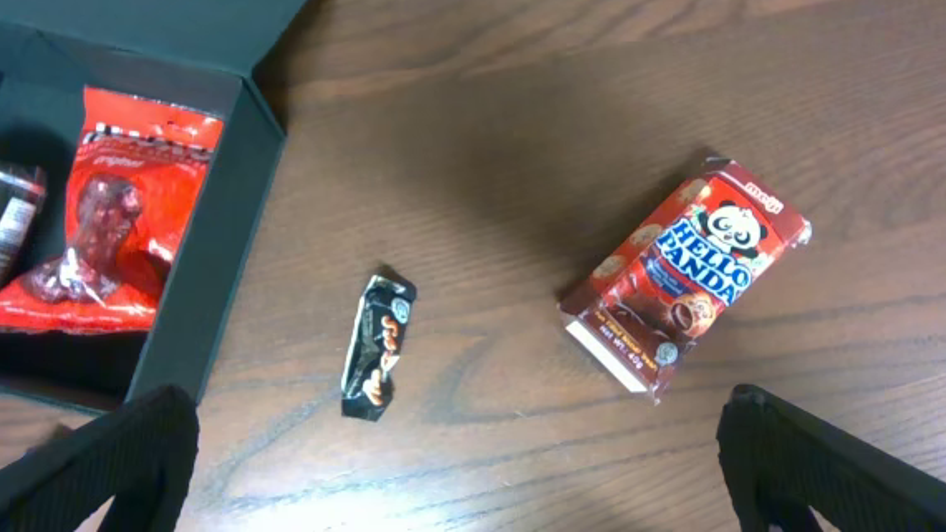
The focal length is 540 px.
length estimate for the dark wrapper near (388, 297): 7.9cm
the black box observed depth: 29.5cm
